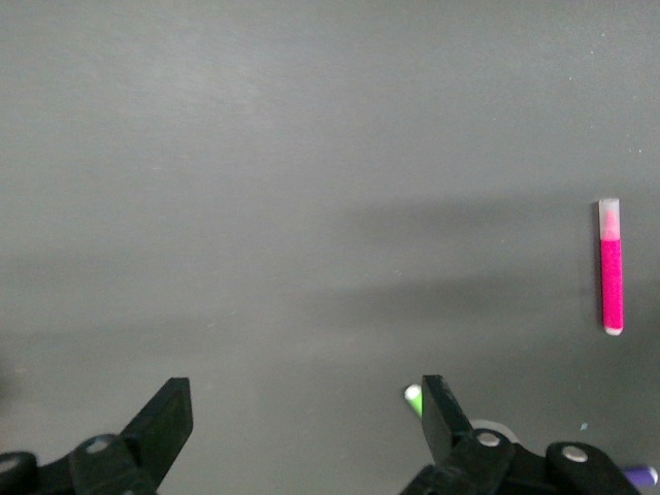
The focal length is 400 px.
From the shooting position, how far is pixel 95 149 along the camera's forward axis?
34.8 centimetres

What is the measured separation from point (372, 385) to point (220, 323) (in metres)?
0.168

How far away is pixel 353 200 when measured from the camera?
0.358 metres

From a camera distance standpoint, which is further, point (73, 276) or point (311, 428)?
point (311, 428)

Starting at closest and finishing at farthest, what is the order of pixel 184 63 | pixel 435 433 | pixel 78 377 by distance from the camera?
pixel 435 433, pixel 184 63, pixel 78 377

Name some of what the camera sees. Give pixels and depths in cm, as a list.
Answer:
- pink marker (611, 266): 36.7 cm

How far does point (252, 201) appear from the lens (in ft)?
1.180

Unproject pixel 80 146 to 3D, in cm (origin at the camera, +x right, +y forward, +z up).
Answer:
(-22.1, 34.7, 9.2)

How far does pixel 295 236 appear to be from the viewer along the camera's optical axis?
0.369 m

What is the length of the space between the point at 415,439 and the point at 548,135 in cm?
33.1

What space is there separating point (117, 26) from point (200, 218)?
167 mm

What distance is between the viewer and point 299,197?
35.8 centimetres

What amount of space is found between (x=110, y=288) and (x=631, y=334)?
514mm

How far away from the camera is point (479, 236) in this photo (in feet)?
1.204

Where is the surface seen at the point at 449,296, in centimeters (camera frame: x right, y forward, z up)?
(11.1, 38.4, -4.3)

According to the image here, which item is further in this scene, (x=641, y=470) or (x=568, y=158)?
(x=641, y=470)

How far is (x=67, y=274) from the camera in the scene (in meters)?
0.382

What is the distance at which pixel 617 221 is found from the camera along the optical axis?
35.6 cm
